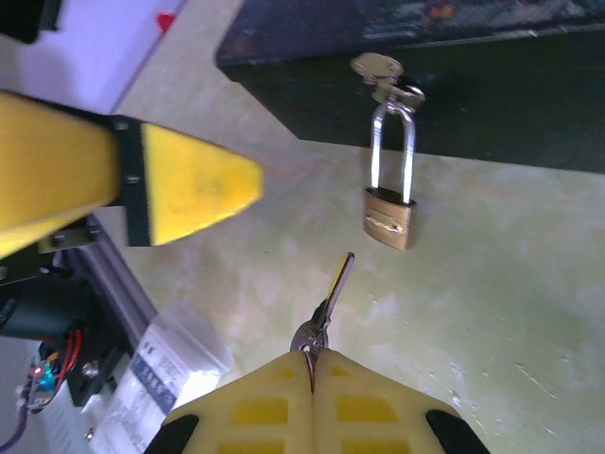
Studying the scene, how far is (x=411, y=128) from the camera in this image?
16.4 centimetres

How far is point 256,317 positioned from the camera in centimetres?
24.2

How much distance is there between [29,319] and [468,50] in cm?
37.7

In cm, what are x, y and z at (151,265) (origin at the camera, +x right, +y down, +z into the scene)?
(-14.0, 3.5, 33.6)

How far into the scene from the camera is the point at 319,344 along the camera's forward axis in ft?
0.294

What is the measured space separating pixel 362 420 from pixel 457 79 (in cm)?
12.6

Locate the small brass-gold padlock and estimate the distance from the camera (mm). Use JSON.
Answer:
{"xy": [389, 220], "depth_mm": 189}

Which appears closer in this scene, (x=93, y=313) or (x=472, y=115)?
(x=472, y=115)

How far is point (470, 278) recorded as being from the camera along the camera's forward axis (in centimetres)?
17.5

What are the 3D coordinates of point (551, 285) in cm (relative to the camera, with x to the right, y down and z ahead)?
(10.5, 2.4, 15.5)

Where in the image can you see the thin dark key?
[330,301]

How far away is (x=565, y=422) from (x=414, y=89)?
0.469 feet

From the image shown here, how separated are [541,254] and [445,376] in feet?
0.226

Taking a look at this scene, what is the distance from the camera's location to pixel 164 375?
0.236 m

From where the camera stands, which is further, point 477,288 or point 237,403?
point 477,288

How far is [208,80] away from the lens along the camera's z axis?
16.15 inches

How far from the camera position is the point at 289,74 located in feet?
0.626

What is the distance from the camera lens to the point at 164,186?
167mm

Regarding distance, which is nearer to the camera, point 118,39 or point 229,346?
point 229,346
